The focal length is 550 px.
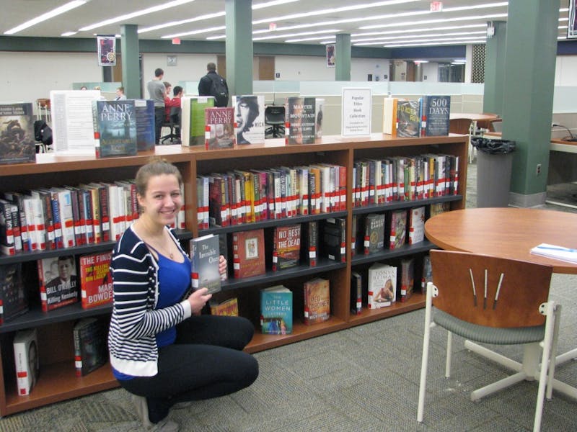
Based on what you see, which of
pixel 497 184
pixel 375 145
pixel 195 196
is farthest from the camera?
pixel 497 184

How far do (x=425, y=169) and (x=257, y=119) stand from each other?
1.16m

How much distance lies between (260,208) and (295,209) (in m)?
0.21

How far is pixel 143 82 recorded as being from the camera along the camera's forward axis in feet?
66.9

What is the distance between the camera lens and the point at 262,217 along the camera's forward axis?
9.64ft

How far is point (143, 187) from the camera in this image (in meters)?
2.02

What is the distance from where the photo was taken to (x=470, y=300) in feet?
6.73

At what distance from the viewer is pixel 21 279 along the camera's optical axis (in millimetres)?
2387

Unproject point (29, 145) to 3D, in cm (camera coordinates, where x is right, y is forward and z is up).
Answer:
(-106, 226, 29)

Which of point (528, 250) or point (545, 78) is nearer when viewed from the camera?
point (528, 250)

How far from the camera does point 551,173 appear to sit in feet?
22.4

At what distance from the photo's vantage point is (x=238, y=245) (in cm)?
291

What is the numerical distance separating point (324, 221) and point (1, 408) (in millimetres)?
1869

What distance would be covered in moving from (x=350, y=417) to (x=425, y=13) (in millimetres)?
11967

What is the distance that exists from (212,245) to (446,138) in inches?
73.0

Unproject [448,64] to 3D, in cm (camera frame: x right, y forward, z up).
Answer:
(715, 2470, 677)

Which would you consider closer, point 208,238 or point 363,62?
point 208,238

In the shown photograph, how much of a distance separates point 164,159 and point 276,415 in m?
1.18

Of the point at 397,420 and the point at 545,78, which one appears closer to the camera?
the point at 397,420

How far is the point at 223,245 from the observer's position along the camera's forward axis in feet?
9.39

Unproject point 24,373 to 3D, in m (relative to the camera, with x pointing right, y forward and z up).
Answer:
(-1.14, 2.40, -0.68)

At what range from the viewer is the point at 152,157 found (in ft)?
8.07

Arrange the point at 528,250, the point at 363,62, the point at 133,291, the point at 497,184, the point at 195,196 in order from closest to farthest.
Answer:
1. the point at 133,291
2. the point at 528,250
3. the point at 195,196
4. the point at 497,184
5. the point at 363,62
